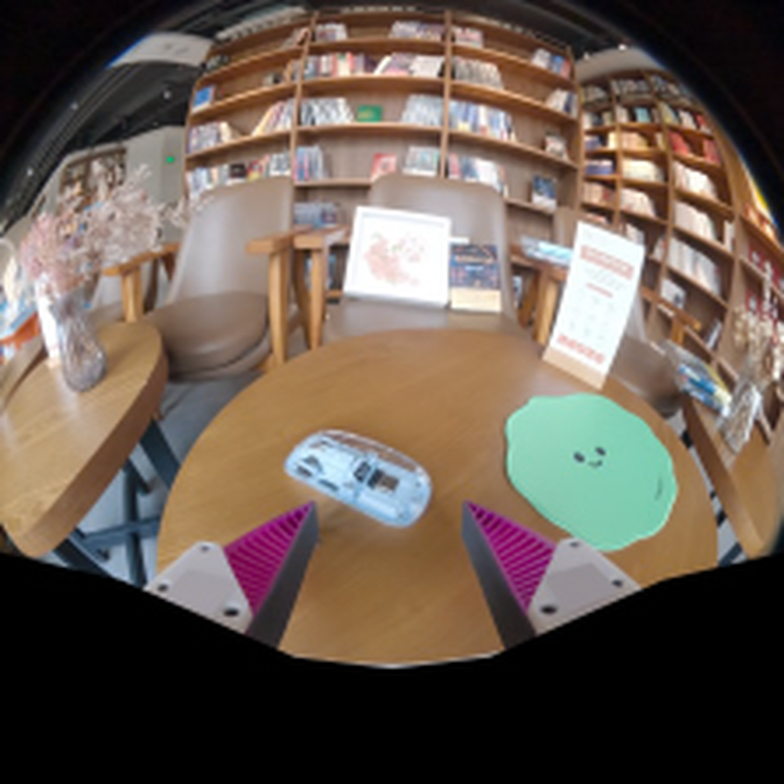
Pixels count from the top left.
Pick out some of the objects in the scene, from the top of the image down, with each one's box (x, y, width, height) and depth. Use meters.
- dark book: [228, 161, 20, 21], 1.426 m
- beige leather chair: [326, 175, 192, 168], 0.847 m
- dark book: [532, 175, 24, 35], 1.477 m
- beige leather chair: [126, 178, 168, 204], 0.781 m
- white framed picture: [343, 206, 109, 102], 0.838 m
- white sign stand: [542, 224, 102, 164], 0.320 m
- dark book: [448, 245, 52, 67], 0.840 m
- green mat: [504, 396, 175, 154], 0.254 m
- transparent computer mouse: [284, 430, 146, 95], 0.217 m

